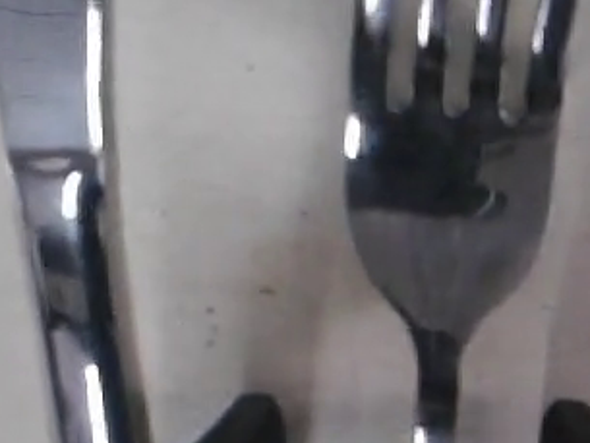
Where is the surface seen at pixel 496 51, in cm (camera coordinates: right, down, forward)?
(2.3, -2.0, 10.9)

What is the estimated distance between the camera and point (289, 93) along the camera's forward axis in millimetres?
114

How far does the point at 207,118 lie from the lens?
0.381 feet

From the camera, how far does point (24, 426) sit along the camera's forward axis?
0.131 metres

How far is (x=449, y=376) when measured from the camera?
4.80 inches

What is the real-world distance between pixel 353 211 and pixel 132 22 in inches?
1.34

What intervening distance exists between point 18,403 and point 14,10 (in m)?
0.051

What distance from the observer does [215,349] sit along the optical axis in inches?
4.91

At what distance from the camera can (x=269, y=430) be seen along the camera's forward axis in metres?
0.107

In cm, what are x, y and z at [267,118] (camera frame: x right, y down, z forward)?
(-0.3, -1.2, 11.5)

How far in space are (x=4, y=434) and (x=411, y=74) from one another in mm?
72

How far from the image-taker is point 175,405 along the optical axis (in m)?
0.127

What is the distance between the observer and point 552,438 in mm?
106

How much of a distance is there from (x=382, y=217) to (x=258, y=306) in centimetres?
2.0

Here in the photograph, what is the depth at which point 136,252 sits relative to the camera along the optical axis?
122mm

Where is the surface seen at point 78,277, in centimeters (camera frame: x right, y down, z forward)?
(-2.7, 0.7, 12.3)

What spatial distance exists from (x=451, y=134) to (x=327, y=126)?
0.015 metres
